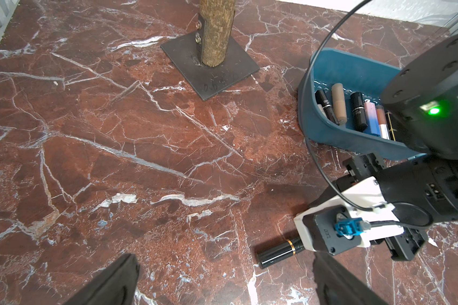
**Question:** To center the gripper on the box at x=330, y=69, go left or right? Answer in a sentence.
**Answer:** The side of the gripper that the box at x=330, y=69 is on is the right.

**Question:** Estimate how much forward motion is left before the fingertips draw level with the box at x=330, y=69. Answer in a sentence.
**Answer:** The approach-axis offset between the TCP and the box at x=330, y=69 is 0.330 metres.

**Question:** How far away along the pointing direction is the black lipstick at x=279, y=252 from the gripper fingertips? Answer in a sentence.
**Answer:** In the gripper's forward direction, the gap from the tips to the black lipstick at x=279, y=252 measures 0.097 metres.

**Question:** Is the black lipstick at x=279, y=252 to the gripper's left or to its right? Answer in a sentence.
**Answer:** In the photo, the black lipstick at x=279, y=252 is found to the right of the gripper.

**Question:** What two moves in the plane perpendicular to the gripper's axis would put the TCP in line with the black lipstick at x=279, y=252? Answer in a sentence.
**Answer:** To center the black lipstick at x=279, y=252 on the tool axis, the gripper moves 0.073 metres to the right and 0.121 metres down.

